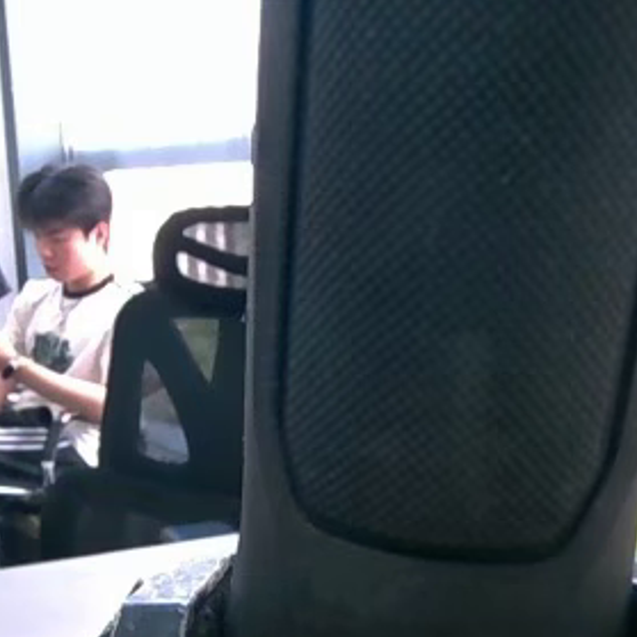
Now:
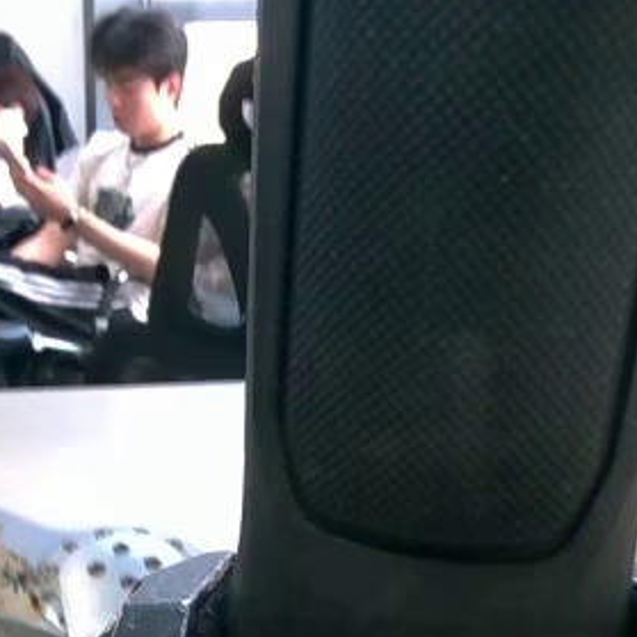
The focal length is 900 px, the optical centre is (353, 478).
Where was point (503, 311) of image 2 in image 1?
on the gripper
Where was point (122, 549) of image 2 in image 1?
out of view
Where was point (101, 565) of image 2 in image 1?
out of view
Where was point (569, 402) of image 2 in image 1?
on the gripper
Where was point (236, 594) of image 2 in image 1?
on the gripper
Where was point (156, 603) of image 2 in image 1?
on the gripper
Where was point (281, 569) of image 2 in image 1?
on the gripper
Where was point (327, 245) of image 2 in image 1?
on the gripper
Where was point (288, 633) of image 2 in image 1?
on the gripper
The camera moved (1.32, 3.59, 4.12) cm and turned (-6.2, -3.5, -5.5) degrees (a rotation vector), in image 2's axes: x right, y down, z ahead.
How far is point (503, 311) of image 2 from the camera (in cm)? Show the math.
Same point in image 1: it moves with the camera, so can't triangulate
Depth by eye ≈ 6.0 cm
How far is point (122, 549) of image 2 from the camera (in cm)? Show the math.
Same point in image 1: out of view, so can't triangulate
Depth by eye ≈ 28.1 cm
